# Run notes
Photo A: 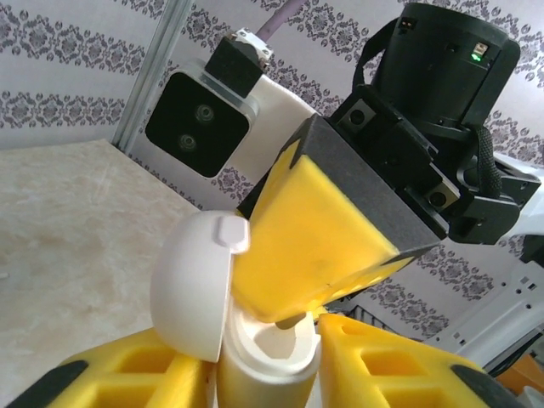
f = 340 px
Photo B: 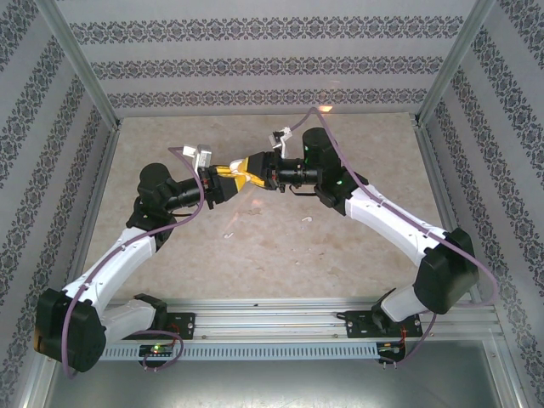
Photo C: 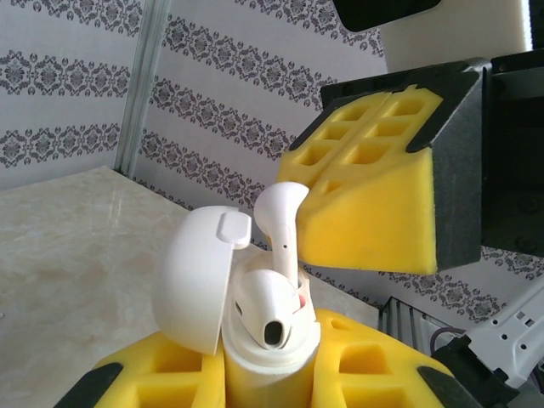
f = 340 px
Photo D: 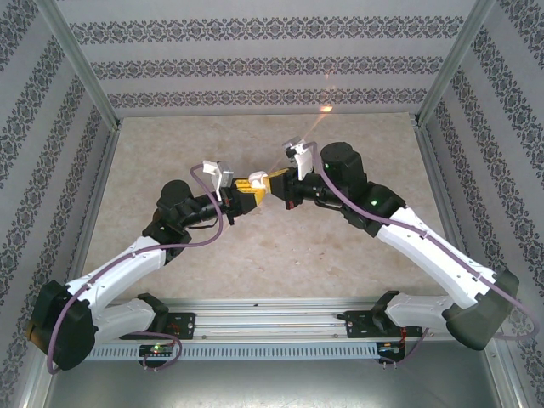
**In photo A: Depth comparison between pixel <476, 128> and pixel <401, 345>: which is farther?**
Pixel <476, 128>.

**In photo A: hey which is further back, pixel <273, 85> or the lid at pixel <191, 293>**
Pixel <273, 85>.

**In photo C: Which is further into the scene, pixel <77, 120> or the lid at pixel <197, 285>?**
Pixel <77, 120>.

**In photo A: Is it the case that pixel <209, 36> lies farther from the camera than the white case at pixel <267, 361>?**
Yes.

